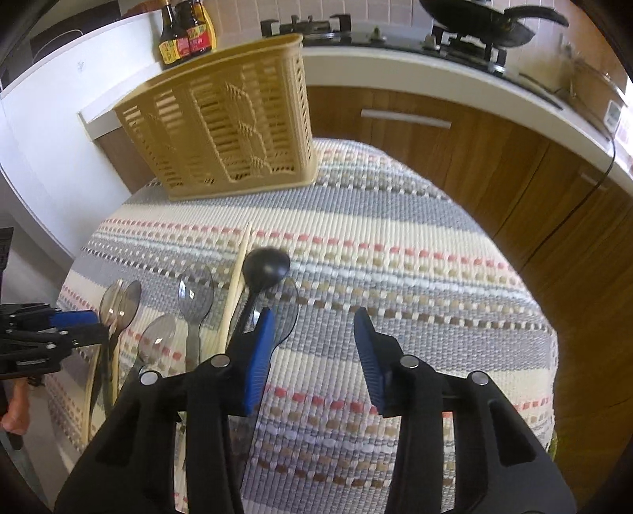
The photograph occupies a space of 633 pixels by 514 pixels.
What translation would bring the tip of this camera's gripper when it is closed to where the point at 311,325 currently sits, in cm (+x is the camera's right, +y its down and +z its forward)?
(-0.4, 1.3, 4.1)

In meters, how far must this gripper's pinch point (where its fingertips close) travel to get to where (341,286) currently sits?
0.06

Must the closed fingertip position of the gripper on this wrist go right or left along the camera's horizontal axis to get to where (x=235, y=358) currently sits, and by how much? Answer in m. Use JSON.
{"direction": "left", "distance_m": 0.030}

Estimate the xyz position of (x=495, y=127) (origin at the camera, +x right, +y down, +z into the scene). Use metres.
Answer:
(0.299, -0.214, 0.277)

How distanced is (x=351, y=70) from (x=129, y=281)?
0.38 meters

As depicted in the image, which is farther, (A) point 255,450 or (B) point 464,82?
(B) point 464,82

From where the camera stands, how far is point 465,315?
0.524ft

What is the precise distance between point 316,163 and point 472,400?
24.6 cm

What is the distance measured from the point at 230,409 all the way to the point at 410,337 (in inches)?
5.34

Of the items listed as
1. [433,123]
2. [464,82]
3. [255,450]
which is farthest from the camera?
[433,123]

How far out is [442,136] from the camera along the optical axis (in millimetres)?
326

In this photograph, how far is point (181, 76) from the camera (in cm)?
12.7

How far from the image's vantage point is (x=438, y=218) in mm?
207

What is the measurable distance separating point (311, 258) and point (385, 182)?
11.4cm

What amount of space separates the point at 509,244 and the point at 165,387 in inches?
28.87

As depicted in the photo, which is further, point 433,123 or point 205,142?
point 433,123

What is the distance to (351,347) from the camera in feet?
0.52

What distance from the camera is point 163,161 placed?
20.9 cm

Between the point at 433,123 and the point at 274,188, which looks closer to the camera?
the point at 274,188

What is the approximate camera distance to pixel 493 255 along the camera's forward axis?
0.18m

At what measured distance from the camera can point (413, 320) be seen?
16.4 cm

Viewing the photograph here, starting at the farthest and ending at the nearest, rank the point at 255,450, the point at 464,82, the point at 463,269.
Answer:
the point at 464,82 > the point at 463,269 > the point at 255,450

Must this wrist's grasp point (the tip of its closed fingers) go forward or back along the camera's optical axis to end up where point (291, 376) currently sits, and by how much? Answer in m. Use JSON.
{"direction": "forward", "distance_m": 0.024}

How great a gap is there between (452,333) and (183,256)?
246mm

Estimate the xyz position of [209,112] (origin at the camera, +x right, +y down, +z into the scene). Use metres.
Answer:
(-0.087, -0.120, 0.162)

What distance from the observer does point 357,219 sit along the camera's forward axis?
0.22 metres

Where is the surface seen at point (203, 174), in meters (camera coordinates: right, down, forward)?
(-0.116, -0.086, 0.224)
